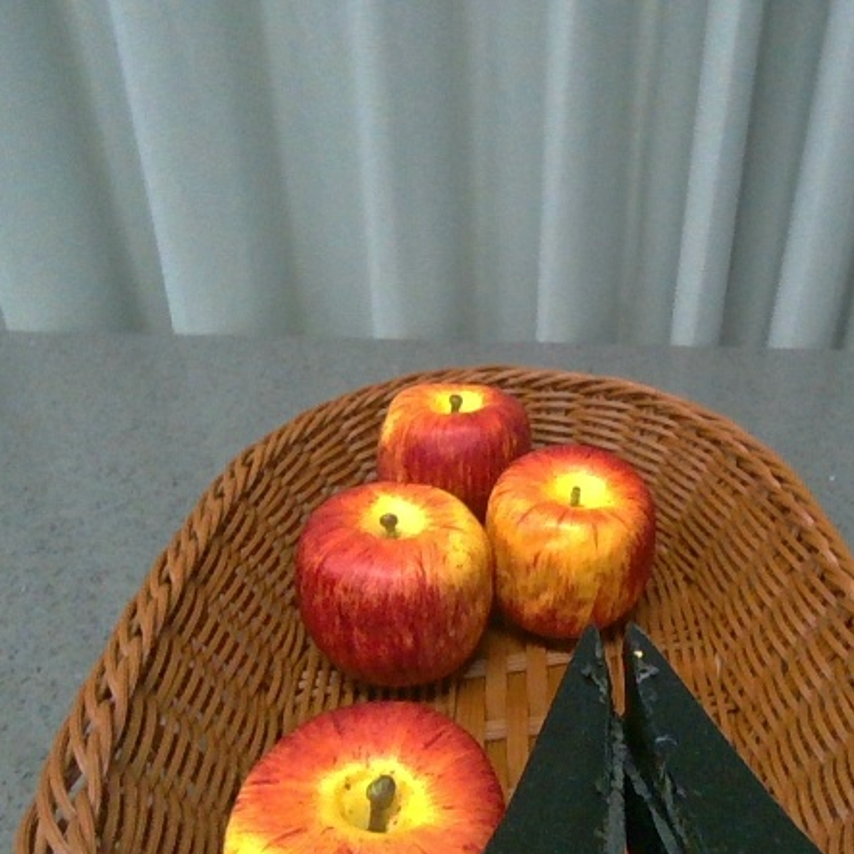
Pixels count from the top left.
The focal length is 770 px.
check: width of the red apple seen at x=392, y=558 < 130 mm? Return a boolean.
true

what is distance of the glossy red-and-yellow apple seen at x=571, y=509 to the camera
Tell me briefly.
The z-distance from the camera to the glossy red-and-yellow apple seen at x=571, y=509 is 281 mm.

